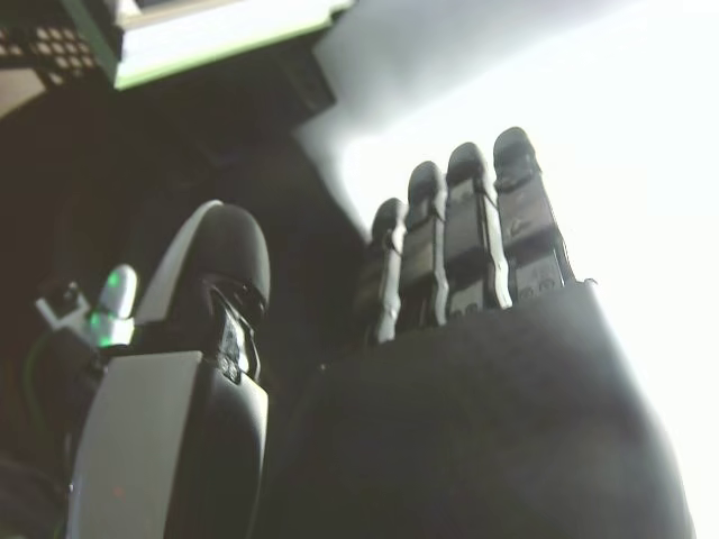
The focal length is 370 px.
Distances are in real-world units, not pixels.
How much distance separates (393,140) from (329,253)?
0.858 ft

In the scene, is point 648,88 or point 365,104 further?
point 365,104

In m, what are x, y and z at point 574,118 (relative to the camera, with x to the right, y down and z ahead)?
(0.190, -0.169, 0.369)

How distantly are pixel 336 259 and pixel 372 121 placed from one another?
270 mm

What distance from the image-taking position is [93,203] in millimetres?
568

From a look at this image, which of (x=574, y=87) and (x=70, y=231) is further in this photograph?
(x=70, y=231)

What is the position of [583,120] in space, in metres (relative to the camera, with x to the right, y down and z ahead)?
(0.197, -0.165, 0.366)

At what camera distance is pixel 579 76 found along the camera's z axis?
13.61 inches

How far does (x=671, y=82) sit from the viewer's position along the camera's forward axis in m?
0.307

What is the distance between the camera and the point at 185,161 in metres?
0.551

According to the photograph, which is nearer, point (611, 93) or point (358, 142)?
point (611, 93)

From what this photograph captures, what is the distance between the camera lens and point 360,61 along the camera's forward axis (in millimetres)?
479

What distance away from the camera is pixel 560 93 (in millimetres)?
364

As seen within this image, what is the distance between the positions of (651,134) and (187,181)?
59.9 cm

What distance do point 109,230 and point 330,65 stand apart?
0.422 meters

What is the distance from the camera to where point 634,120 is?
340 millimetres

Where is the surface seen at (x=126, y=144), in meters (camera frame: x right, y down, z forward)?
(-0.385, -0.213, 0.547)

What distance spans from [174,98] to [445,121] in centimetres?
36.3

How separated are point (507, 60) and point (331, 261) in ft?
1.460

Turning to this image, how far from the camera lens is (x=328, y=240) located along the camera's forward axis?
709mm

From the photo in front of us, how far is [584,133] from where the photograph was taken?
372 mm
